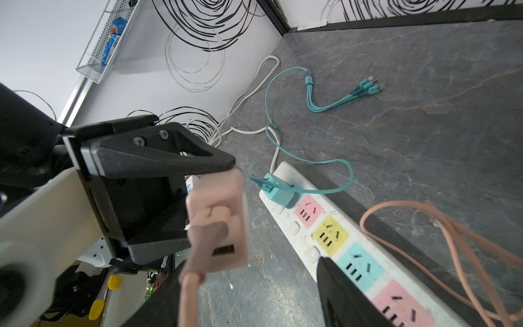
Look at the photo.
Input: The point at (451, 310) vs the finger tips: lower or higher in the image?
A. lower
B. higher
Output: A
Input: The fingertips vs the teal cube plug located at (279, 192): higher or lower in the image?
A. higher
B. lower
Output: B
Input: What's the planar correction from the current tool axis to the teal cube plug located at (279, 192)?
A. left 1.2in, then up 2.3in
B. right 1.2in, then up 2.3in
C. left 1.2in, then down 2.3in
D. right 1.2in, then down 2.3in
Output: D
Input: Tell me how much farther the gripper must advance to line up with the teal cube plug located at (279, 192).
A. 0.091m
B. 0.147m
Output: B
